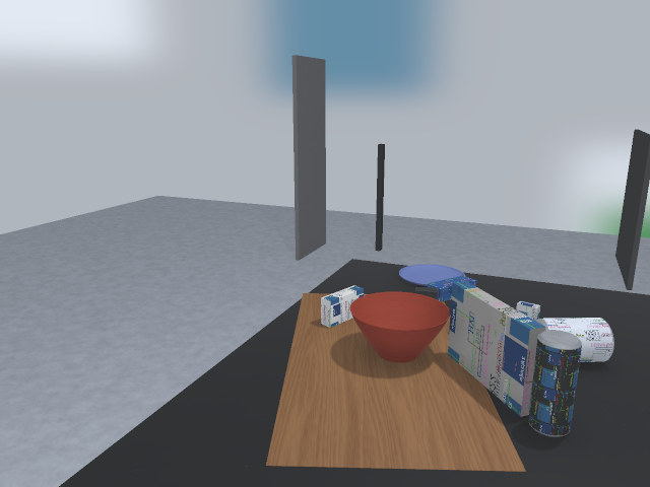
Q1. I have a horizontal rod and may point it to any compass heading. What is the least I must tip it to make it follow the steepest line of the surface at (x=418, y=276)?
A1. 3 deg

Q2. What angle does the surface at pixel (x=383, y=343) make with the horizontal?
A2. 58 deg

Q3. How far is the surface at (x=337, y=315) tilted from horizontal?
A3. 90 deg

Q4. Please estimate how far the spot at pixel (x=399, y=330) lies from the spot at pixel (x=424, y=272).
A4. 54.2 centimeters

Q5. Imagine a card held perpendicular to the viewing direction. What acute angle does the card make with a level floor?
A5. 75 deg

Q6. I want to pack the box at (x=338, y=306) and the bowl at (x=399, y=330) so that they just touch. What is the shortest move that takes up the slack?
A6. 7.6 centimeters

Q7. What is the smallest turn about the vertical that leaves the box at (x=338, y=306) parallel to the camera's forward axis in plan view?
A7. 44 deg

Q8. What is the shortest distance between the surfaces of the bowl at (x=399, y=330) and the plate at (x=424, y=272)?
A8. 25.8 centimeters

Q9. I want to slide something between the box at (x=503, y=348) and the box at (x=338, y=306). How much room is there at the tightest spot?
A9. 22.5 centimeters

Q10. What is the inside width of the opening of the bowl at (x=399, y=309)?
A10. 16.8 centimeters

